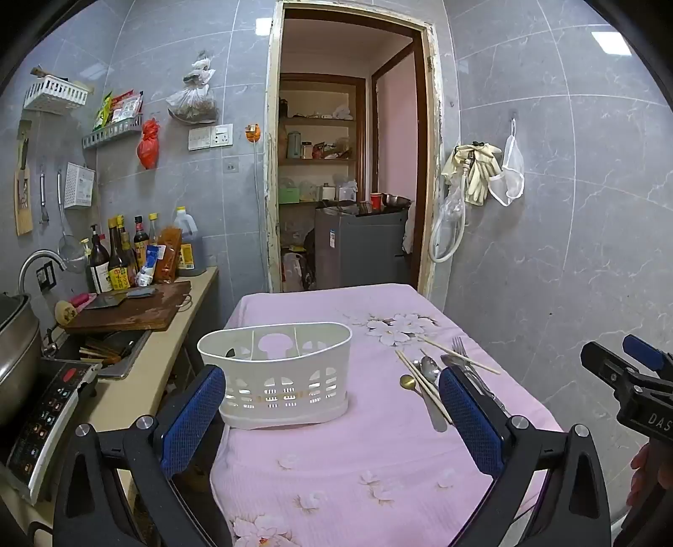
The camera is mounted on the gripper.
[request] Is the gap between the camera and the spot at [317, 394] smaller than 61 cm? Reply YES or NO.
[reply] YES
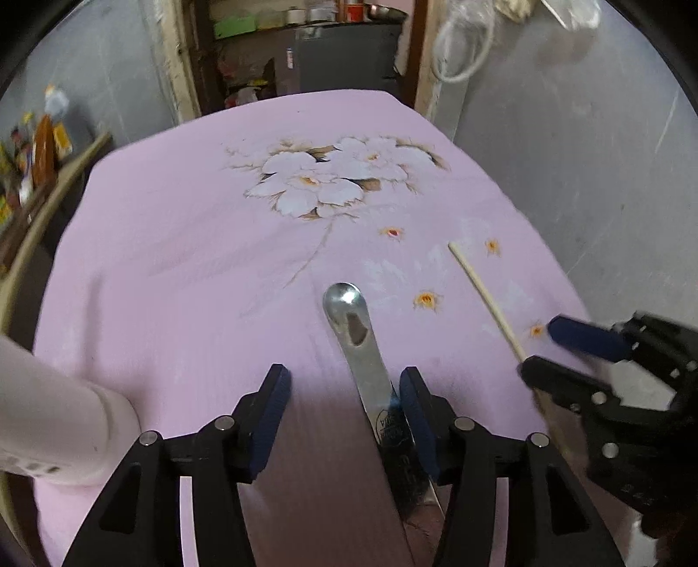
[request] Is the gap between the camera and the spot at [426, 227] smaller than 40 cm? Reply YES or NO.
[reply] YES
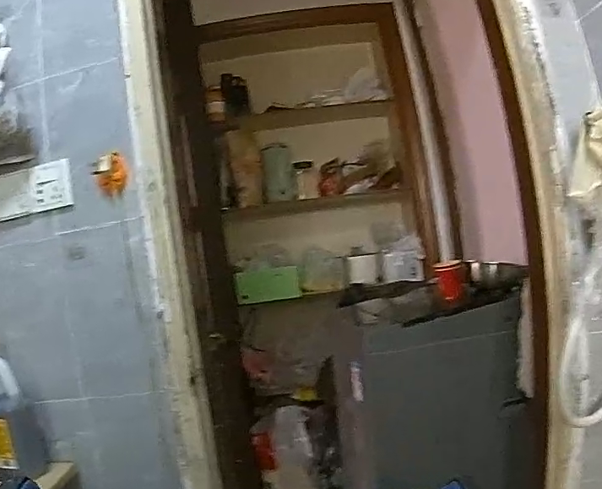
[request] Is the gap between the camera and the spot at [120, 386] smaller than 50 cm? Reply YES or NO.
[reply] NO
